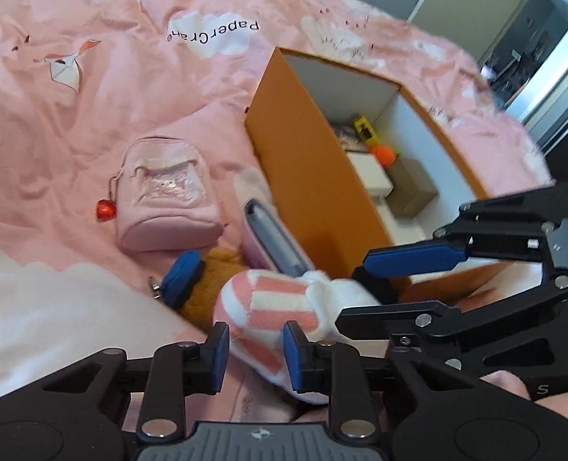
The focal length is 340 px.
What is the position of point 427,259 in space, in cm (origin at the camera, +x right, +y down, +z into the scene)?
(8.8, 1.7, 19.2)

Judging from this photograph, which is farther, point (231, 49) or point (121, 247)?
point (231, 49)

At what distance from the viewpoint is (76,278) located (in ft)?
0.540

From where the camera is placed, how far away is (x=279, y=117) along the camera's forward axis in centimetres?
32.6

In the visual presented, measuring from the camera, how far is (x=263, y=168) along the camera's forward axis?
14.23 inches

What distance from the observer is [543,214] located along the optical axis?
14.0 cm

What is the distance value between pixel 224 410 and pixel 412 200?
0.313m

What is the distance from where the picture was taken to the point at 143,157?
0.269 m

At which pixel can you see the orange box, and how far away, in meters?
(304, 160), 0.291 meters

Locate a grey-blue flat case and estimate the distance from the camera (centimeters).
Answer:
[277,241], 22.9 centimeters

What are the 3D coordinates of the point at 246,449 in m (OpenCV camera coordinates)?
(-0.006, 0.040, 0.052)

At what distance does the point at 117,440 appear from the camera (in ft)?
0.157

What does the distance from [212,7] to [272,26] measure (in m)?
0.111

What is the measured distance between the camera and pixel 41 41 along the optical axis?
13.70 inches

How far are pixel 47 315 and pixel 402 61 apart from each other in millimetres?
861

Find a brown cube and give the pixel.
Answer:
(412, 187)

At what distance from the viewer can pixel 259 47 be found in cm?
46.6

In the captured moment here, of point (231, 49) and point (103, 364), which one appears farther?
point (231, 49)

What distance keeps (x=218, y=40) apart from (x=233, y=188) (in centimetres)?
30.5

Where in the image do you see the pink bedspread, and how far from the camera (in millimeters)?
(32, 128), 234 millimeters

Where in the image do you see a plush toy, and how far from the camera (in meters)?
(259,305), 0.164 meters

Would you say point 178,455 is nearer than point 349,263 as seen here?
Yes
